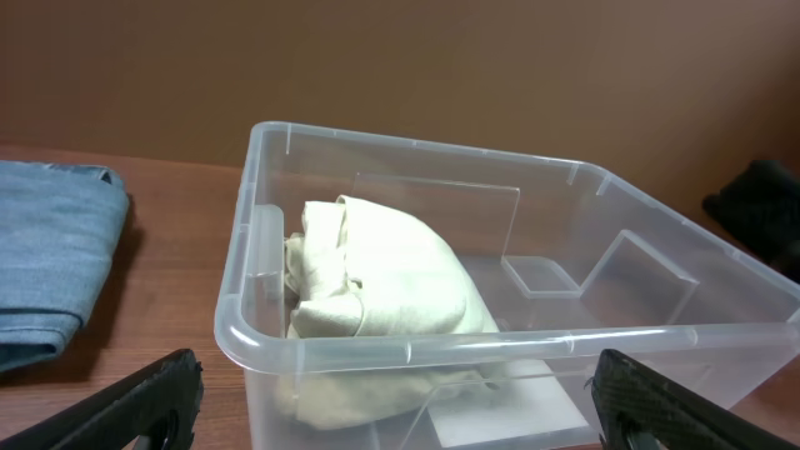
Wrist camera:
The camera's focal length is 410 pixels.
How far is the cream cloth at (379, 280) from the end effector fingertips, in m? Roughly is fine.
0.18
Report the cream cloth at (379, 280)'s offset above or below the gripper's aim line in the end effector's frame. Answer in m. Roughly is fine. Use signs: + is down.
0.08
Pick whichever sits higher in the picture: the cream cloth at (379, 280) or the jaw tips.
the cream cloth at (379, 280)
